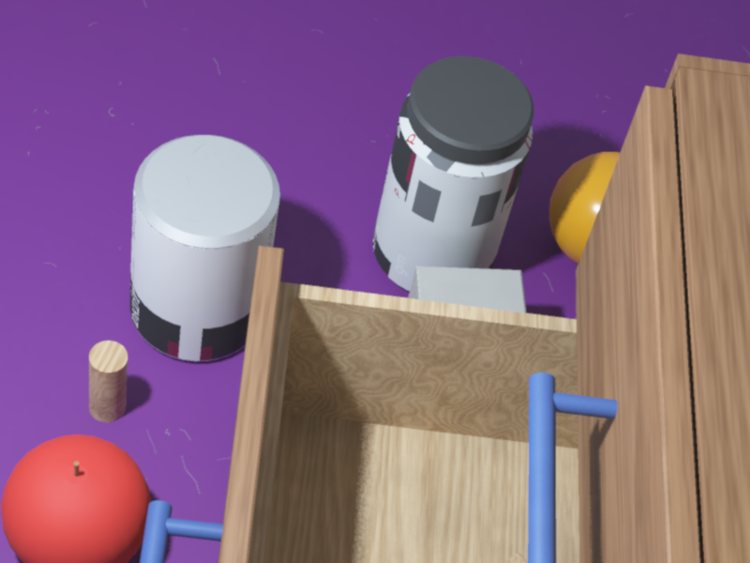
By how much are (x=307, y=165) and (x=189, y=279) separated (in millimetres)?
180

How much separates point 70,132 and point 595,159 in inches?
12.19

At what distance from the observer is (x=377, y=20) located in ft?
3.71

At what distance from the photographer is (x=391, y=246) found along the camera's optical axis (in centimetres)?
98.3

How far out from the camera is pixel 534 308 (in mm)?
1010

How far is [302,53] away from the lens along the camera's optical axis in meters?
1.10

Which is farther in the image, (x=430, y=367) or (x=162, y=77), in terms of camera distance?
(x=162, y=77)

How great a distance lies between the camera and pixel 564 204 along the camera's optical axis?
1.00 m

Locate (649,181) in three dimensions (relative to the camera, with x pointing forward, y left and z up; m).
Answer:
(0.703, -0.110, 0.040)

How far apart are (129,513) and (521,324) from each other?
210 mm

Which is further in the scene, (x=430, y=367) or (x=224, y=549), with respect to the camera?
(x=430, y=367)

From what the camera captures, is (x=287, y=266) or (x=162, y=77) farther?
(x=162, y=77)

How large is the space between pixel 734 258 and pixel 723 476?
98 millimetres

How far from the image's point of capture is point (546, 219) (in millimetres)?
1051

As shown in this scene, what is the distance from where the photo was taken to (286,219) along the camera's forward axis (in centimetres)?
102.4

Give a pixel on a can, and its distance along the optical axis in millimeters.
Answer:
[199, 244], 871 millimeters

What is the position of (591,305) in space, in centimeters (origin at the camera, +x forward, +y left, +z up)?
(78.9, -9.7, -1.1)

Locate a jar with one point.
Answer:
(453,168)

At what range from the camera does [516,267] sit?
3.365ft
